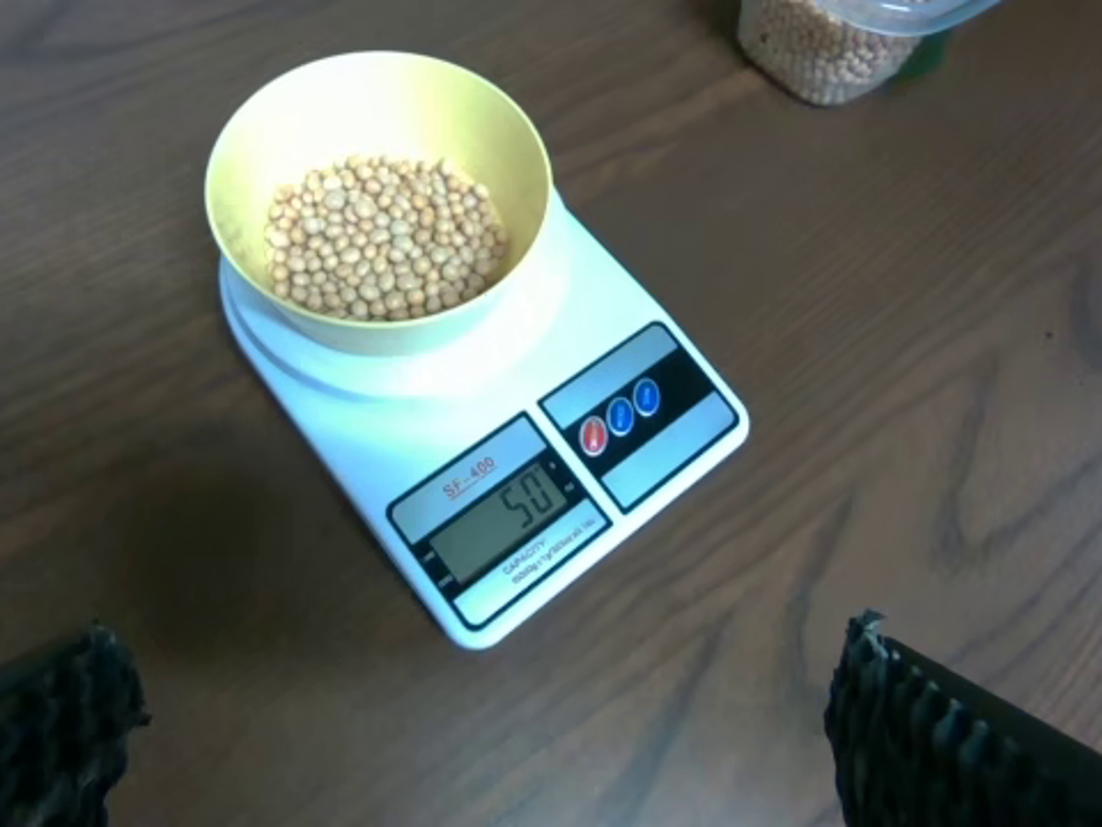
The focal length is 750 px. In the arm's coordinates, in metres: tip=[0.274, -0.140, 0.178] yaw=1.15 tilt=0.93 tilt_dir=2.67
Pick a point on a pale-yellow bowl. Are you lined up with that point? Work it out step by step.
Pale-yellow bowl: at (400, 104)
Going straight down, the gripper lands at: (448, 749)
Error right in the image ≈ -0.029 m
Error up in the image ≈ 0.228 m
Image right, in the arm's axes = (cos(yaw), sin(yaw)) = (cos(1.15), sin(1.15)) = (0.408, 0.913)
Image up, in the arm's axes = (-sin(yaw), cos(yaw)) = (-0.913, 0.408)
Move = error right × image right + error up × image up = -0.029 × (0.408, 0.913) + 0.228 × (-0.913, 0.408) = (-0.220, 0.067) m
New position = tip + move = (0.274, -0.140) + (-0.220, 0.067) = (0.054, -0.073) m
Length of the move = √((-0.220)² + 0.067²) = 0.230 m
Lined up (within 0.02 m)? 0.230 ≥ 0.02, so no
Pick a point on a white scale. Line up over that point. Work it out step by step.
White scale: at (513, 444)
Going straight down, the gripper lands at: (448, 749)
Error right in the image ≈ 0.021 m
Error up in the image ≈ 0.106 m
Image right, in the arm's axes = (cos(yaw), sin(yaw)) = (cos(1.15), sin(1.15)) = (0.408, 0.913)
Image up, in the arm's axes = (-sin(yaw), cos(yaw)) = (-0.913, 0.408)
Move = error right × image right + error up × image up = 0.021 × (0.408, 0.913) + 0.106 × (-0.913, 0.408) = (-0.088, 0.062) m
New position = tip + move = (0.274, -0.140) + (-0.088, 0.062) = (0.186, -0.078) m
Length of the move = √((-0.088)² + 0.062²) = 0.108 m
Lined up already (within 0.02 m)? 0.108 ≥ 0.02, so no
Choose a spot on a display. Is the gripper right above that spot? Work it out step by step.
Display: at (522, 504)
Going straight down, the gripper lands at: (448, 749)
Error right in the image ≈ 0.024 m
Error up in the image ≈ 0.083 m
Image right, in the arm's axes = (cos(yaw), sin(yaw)) = (cos(1.15), sin(1.15)) = (0.408, 0.913)
Image up, in the arm's axes = (-sin(yaw), cos(yaw)) = (-0.913, 0.408)
Move = error right × image right + error up × image up = 0.024 × (0.408, 0.913) + 0.083 × (-0.913, 0.408) = (-0.066, 0.056) m
New position = tip + move = (0.274, -0.140) + (-0.066, 0.056) = (0.208, -0.084) m
Length of the move = √((-0.066)² + 0.056²) = 0.087 m
Lined up (within 0.02 m)? 0.087 ≥ 0.02, so no
